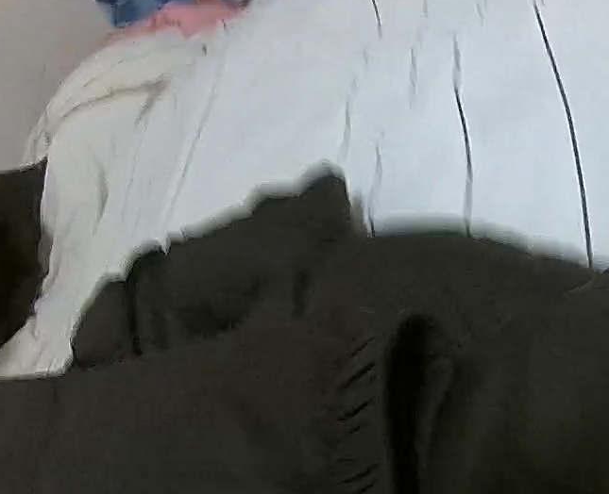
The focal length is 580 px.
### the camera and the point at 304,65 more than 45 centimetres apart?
Yes.

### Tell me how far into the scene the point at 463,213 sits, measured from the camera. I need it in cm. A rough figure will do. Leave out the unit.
33

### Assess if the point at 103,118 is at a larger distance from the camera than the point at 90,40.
No.

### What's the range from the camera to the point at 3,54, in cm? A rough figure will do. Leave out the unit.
113

